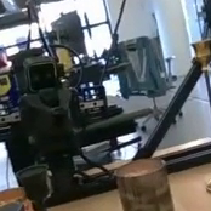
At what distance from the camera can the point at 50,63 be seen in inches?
24.39

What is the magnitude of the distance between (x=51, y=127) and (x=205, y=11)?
0.41 m

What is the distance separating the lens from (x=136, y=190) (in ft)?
1.81

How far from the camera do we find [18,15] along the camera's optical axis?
4.13m

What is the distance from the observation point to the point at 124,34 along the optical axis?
14.684 ft

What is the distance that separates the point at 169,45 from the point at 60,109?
3900mm

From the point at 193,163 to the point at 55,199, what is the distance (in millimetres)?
289

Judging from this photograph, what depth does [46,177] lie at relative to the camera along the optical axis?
380mm

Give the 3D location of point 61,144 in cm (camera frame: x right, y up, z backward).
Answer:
(-8.5, -7.5, -73.9)

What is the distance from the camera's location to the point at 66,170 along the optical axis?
760mm

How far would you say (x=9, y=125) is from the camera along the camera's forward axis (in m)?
0.60

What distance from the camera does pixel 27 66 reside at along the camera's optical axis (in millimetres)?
619

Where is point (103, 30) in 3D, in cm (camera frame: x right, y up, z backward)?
(-2.7, 78.9, -432.1)

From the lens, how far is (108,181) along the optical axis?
772mm

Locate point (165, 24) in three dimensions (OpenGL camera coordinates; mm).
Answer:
(641, 859, -4370)

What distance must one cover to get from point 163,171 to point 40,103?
206 millimetres
